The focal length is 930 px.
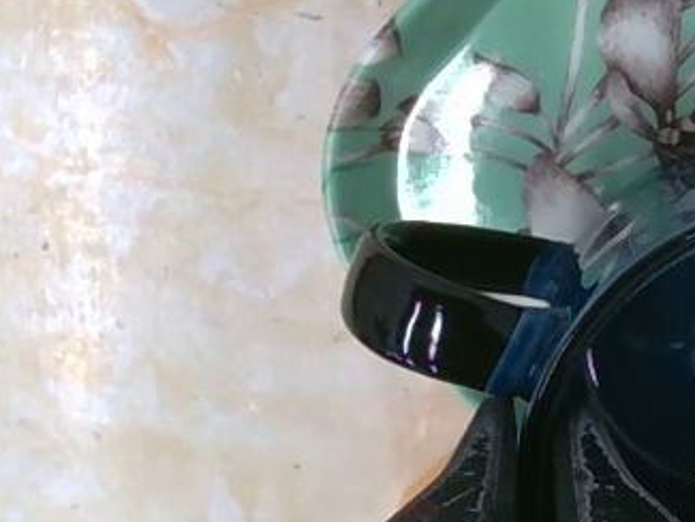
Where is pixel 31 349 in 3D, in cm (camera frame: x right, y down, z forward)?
(-7.7, 2.3, 25.8)

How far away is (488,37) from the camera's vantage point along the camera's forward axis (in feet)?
0.669

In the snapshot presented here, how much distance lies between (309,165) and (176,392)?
69 mm

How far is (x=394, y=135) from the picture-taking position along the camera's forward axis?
0.702 feet

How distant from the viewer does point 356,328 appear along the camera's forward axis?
147 mm

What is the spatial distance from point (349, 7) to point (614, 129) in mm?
66

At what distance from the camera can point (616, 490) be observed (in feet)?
0.317

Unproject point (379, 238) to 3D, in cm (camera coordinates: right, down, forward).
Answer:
(0.6, -0.4, 15.3)

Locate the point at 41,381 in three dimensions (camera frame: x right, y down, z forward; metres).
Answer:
(-0.075, 0.031, 0.259)

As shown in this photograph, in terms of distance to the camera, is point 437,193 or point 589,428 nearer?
point 589,428

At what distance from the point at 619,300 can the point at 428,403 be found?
0.115 metres

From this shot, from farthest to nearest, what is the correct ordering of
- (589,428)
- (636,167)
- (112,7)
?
(112,7), (636,167), (589,428)

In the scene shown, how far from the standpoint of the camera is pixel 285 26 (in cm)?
22.0

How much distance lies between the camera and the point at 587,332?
0.122 meters

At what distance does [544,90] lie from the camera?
0.665 ft

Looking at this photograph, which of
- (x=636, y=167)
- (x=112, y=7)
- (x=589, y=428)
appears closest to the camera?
(x=589, y=428)

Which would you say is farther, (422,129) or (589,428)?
(422,129)

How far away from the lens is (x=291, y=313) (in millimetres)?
236

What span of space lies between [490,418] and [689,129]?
10.2cm

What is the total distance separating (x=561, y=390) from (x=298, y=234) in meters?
0.118

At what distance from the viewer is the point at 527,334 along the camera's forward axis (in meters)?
0.132

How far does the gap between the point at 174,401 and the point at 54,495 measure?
0.148 ft

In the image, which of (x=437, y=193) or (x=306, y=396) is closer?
(x=437, y=193)
